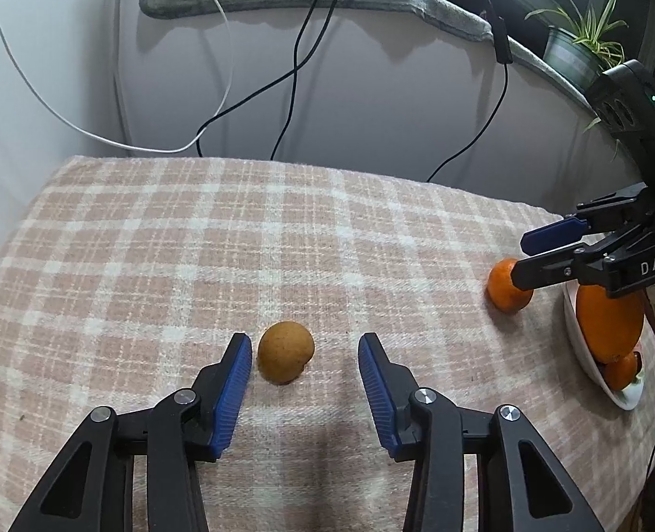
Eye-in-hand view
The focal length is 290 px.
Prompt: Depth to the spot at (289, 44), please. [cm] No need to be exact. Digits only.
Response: 27

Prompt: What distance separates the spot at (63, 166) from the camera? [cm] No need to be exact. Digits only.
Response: 18

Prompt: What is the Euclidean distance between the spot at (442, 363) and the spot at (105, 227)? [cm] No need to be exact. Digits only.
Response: 23

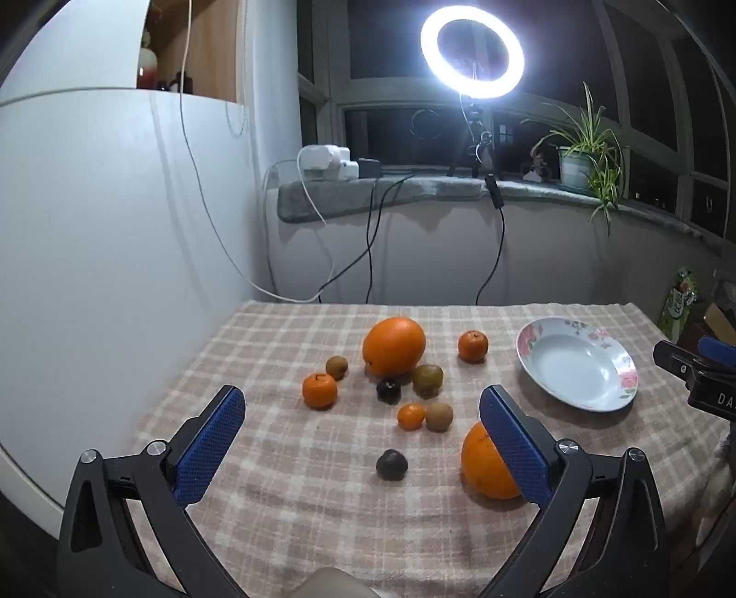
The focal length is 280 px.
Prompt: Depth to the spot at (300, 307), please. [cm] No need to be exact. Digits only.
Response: 47

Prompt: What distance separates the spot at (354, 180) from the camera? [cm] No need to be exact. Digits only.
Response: 52

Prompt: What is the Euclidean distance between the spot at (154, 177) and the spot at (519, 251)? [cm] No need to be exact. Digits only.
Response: 67

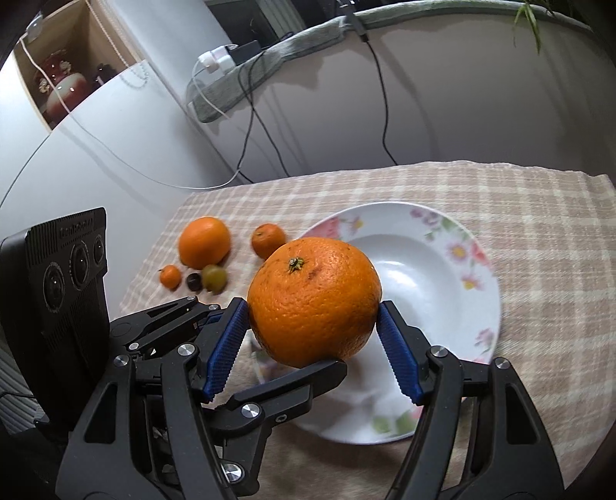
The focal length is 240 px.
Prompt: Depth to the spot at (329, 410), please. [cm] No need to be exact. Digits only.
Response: 12

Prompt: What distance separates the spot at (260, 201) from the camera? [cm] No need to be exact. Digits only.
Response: 35

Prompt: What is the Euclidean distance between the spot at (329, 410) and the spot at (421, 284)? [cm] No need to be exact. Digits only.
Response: 11

